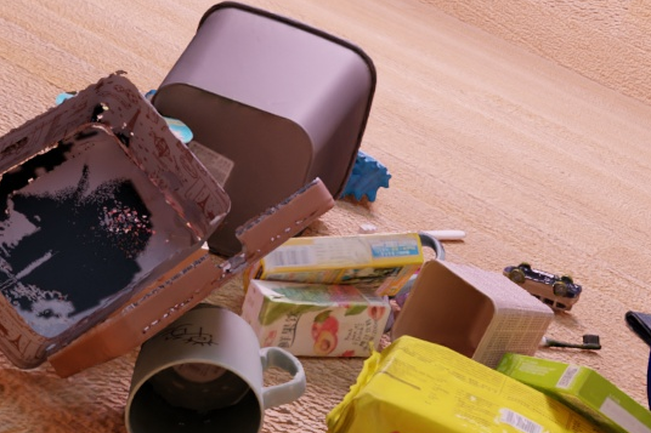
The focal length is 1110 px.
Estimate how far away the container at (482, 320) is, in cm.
99.5
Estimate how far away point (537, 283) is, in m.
1.228
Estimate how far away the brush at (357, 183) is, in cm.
133.6
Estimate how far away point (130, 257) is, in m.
0.842
